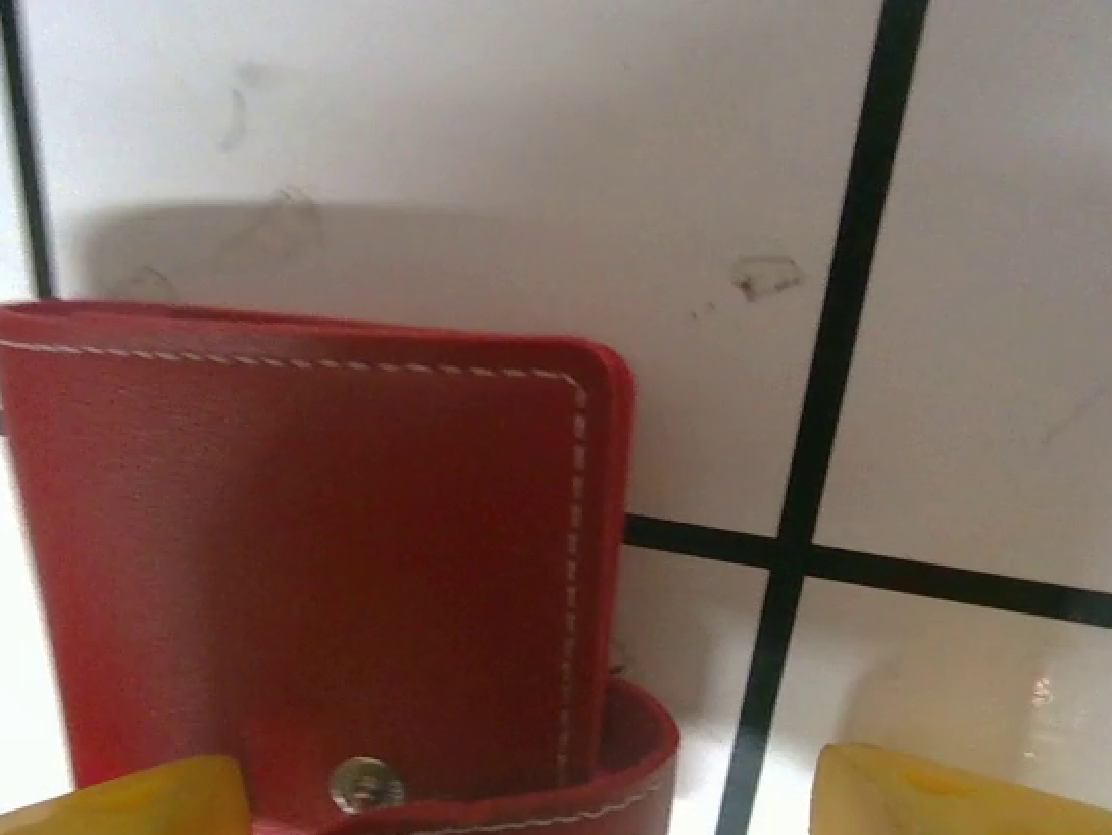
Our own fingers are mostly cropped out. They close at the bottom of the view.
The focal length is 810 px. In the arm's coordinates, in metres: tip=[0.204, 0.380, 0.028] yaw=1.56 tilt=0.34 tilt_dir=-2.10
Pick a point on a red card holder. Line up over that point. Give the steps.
Red card holder: at (327, 539)
Going straight down, the gripper lands at: (527, 796)
Offset right in the image ≈ -0.020 m
Offset up in the image ≈ 0.032 m
Image right, in the arm's axes = (cos(yaw), sin(yaw)) = (cos(1.56), sin(1.56)) = (0.011, 1.000)
Image up, in the arm's axes = (-sin(yaw), cos(yaw)) = (-1.000, 0.011)
Move = offset right · image right + offset up · image up = -0.020 · (0.011, 1.000) + 0.032 · (-1.000, 0.011) = (-0.032, -0.020) m
Goal = tip + move = (0.204, 0.380) + (-0.032, -0.020) = (0.172, 0.360) m
Length of the move = √((-0.032)² + (-0.020)²) = 0.038 m
Lined up before moving (within 0.02 m)? 0.038 ≥ 0.02, so no
